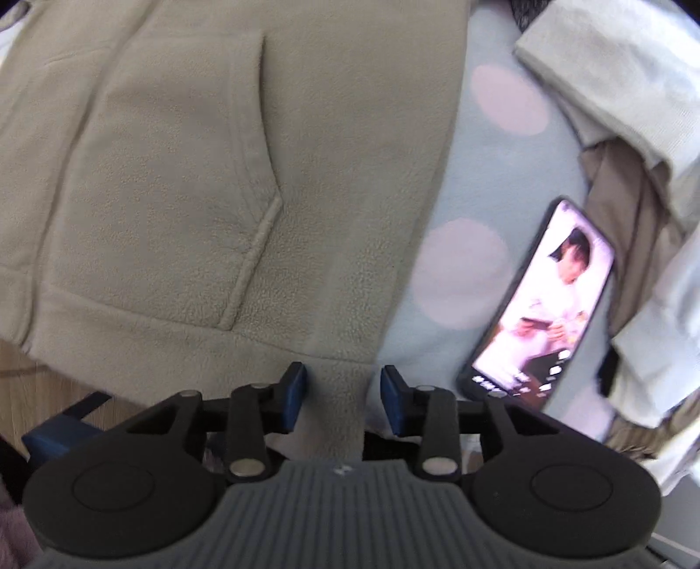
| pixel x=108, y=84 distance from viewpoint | 14.4 cm |
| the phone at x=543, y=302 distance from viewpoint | 19.1 cm |
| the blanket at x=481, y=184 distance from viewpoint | 19.7 cm |
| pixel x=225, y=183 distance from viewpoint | 15.0 cm |
